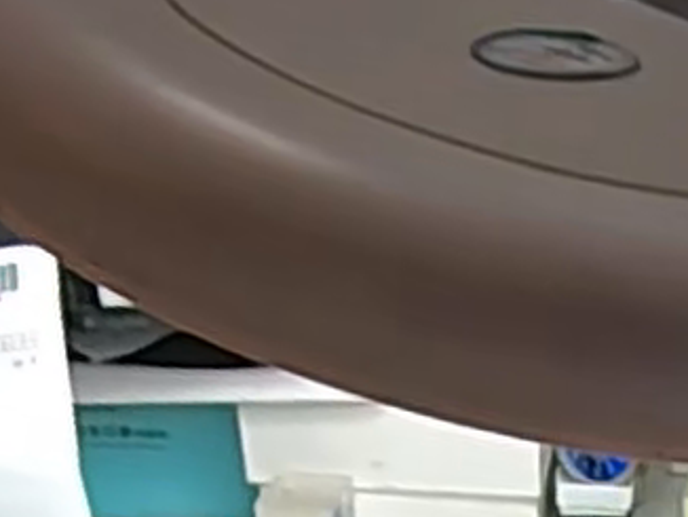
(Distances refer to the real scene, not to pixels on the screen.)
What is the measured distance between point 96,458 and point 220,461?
0.059 metres

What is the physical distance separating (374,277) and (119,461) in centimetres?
51.5

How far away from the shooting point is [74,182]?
246mm

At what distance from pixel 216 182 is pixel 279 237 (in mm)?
15

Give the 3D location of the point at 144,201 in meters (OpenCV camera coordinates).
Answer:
(-0.031, -0.009, 0.239)

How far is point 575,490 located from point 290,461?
126mm

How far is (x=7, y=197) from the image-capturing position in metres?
0.252

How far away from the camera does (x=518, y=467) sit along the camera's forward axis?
24.92 inches

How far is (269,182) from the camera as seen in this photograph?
232 millimetres

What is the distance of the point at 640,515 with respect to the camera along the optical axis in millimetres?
685

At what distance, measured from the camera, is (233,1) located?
290 mm

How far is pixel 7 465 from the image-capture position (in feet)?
1.659

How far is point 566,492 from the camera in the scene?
0.658 metres

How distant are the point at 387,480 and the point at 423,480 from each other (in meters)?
0.016

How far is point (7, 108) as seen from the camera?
259mm

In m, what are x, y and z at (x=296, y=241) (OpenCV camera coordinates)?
(-0.007, -0.003, 0.228)

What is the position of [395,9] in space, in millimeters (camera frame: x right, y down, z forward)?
(11, -51, 307)
